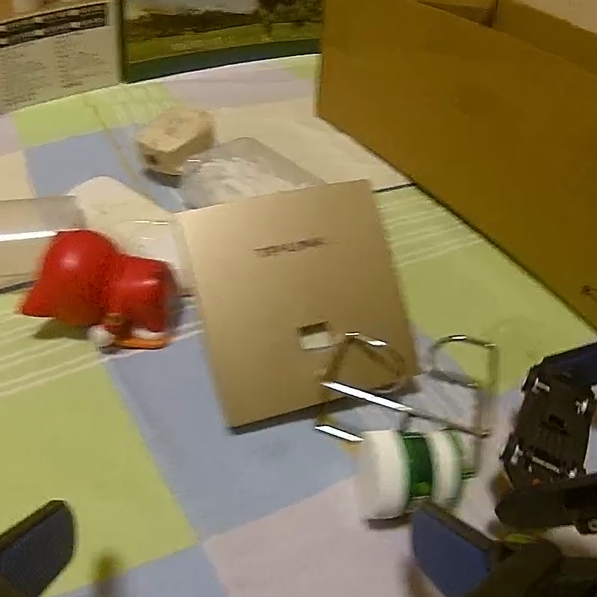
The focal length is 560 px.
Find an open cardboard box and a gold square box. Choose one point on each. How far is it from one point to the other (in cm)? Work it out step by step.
Open cardboard box: at (542, 138), depth ≈ 25.5 cm
Gold square box: at (299, 302), depth ≈ 21.9 cm
Difference across the image ≈ 17.4 cm
Depth difference = 25.5 − 21.9 = 3.6 cm
Distance = √(difference across the image² + depth difference²) = √(17.4² + 3.6²) = 17.8 cm
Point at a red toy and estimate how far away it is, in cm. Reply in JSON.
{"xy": [101, 292], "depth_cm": 24.1}
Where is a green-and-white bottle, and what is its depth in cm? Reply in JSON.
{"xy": [415, 474], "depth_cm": 17.5}
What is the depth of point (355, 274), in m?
0.224
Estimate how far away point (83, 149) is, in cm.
38.8
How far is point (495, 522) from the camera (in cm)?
19.2
